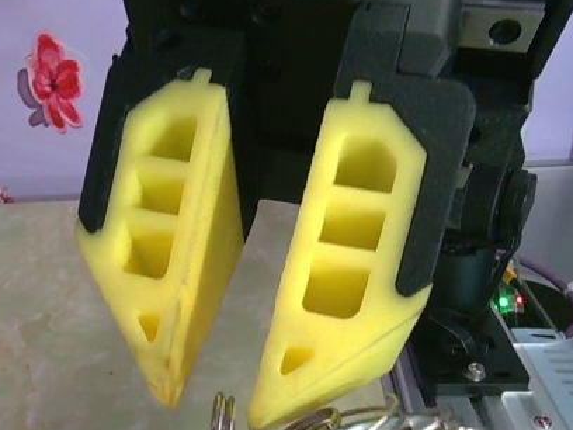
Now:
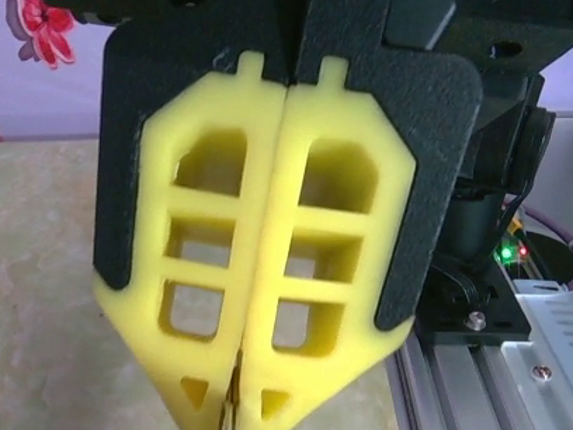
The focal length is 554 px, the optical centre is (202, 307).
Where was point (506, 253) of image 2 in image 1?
[503, 302]
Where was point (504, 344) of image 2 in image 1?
[504, 394]
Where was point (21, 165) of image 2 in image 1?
[32, 225]
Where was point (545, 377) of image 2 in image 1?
[546, 427]
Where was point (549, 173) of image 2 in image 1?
[542, 221]
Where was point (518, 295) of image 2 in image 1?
[516, 345]
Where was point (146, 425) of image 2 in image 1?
out of view
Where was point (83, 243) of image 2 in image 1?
[93, 302]
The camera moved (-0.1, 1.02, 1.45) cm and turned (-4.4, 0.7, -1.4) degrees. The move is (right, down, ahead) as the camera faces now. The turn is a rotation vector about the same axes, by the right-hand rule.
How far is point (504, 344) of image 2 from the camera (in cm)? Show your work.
Match in image 1: (504, 394)
Lens distortion: small
Corrected for the turn = (504, 394) rotated by (4.4, -0.7, 1.4) degrees = (491, 358)
Shift in y = 358 − 344 = 14 px
Pixels from centre = 358 − 307 = 51 px
Depth = (focal length × move down − pixels from centre × move ahead) / shift = (554 × 1.02 − 51 × 1.45) / 14 = (565.08 − 73.95) / 14 = 491.13 / 14 = 35.1 cm
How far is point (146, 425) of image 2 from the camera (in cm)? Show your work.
Match in image 1: out of view, so can't triangulate
Depth ≈ 32.4 cm
